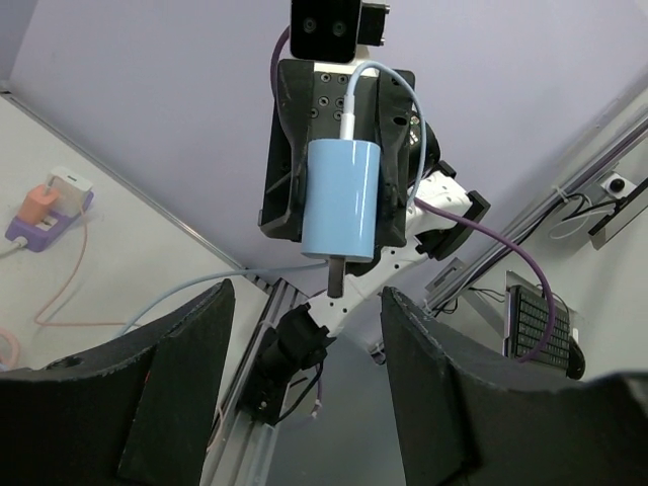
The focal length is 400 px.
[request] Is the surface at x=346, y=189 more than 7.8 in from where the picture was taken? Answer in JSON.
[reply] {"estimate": false}
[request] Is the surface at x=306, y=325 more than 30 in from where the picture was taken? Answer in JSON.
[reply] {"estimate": false}
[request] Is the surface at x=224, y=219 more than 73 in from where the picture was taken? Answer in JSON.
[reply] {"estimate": false}
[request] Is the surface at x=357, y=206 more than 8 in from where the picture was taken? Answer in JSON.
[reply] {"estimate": false}
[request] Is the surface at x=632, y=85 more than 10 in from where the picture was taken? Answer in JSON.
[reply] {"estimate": true}
